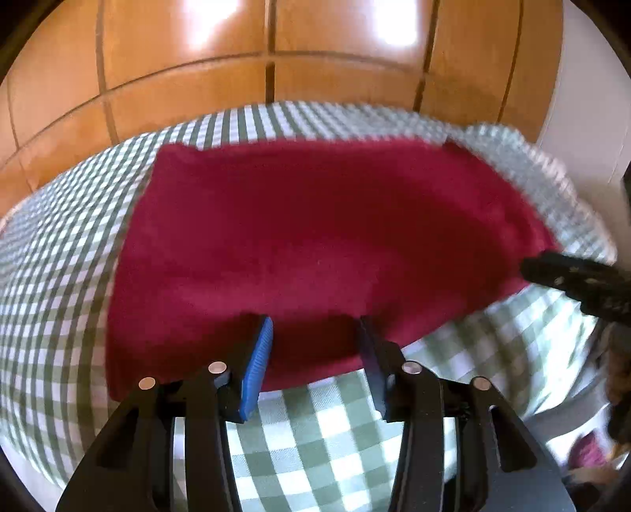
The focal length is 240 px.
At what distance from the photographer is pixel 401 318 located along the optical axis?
0.413ft

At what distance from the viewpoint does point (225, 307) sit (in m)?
0.117

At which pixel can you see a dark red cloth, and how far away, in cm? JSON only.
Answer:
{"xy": [316, 243], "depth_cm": 14.5}

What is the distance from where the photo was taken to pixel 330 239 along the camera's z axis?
149 millimetres

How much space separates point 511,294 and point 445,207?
0.096 metres

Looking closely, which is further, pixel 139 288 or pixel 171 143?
pixel 171 143

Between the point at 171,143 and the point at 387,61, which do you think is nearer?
the point at 171,143

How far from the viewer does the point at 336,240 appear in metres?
0.149

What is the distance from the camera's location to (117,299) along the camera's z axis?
0.107m

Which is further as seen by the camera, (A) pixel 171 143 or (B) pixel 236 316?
(A) pixel 171 143

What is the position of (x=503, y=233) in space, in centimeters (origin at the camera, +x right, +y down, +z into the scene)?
(18.3, -2.9, 17.9)

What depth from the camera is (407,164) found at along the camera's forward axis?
0.230 m

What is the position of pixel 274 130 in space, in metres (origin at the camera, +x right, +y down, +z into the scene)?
(-0.060, -0.205, 0.330)

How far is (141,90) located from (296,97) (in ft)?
1.150

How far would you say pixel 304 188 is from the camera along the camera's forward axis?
18.3 cm

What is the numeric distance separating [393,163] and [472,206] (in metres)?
0.093

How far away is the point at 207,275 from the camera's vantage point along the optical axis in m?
0.125

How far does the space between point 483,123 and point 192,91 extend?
822 millimetres

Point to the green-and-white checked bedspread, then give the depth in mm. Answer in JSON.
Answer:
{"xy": [335, 436], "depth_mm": 101}
